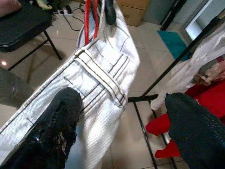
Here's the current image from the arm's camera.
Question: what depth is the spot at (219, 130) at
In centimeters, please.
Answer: 6.0 cm.

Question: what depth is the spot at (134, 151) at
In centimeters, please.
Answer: 87.8 cm.

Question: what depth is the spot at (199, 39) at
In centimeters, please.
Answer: 68.5 cm.

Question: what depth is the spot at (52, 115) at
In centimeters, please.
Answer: 6.8 cm.

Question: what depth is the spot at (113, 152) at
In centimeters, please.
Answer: 84.6 cm.

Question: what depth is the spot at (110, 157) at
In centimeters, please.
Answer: 83.1 cm.

